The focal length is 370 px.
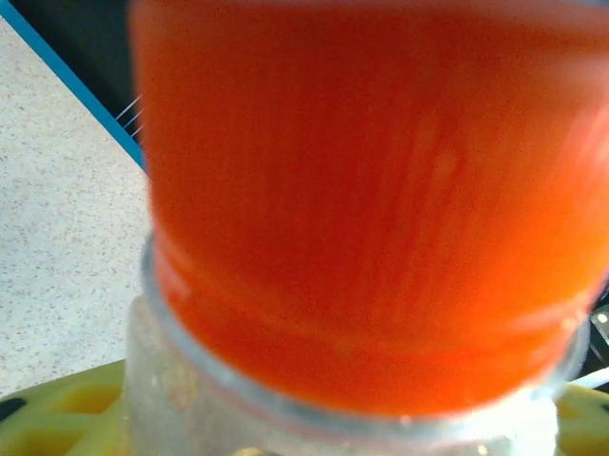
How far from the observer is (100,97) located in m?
0.623

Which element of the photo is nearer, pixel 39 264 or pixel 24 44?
pixel 39 264

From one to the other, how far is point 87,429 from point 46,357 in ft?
1.175

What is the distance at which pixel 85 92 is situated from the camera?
603 millimetres

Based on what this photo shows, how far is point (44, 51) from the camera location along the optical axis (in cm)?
57.2

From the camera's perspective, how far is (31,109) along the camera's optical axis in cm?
47.8

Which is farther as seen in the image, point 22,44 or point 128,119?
point 128,119

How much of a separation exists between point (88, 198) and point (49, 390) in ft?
1.575

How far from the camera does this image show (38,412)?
6.0 centimetres

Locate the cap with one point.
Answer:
[371, 190]

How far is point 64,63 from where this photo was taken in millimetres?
597

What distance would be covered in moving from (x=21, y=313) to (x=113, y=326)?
0.303ft

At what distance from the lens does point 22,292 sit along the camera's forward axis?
35.0 centimetres

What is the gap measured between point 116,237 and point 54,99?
0.754 ft

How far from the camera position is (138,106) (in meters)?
0.622

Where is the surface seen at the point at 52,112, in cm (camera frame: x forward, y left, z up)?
(50.7, 34.8, 15.9)

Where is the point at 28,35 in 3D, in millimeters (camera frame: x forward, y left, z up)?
(562, 423, 294)

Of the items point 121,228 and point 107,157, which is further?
point 107,157
